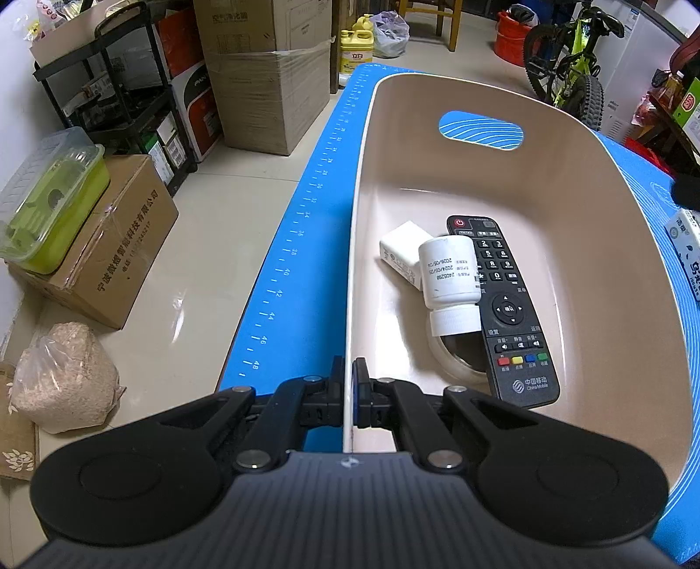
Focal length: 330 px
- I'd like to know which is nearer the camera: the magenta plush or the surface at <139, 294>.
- I can't tell, because I don't see any magenta plush.
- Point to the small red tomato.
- There isn't a small red tomato in this view.
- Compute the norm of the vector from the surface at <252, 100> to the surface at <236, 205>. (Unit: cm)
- The segment joining the surface at <252, 100> and the surface at <236, 205> has a length of 31.7 centimetres.
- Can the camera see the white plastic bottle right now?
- Yes.
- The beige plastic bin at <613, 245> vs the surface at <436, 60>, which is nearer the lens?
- Of the surface at <436, 60> and the beige plastic bin at <613, 245>, the one nearer the lens is the beige plastic bin at <613, 245>.
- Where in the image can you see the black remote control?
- <503, 307>
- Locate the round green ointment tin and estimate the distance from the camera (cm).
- I can't find the round green ointment tin in this picture.
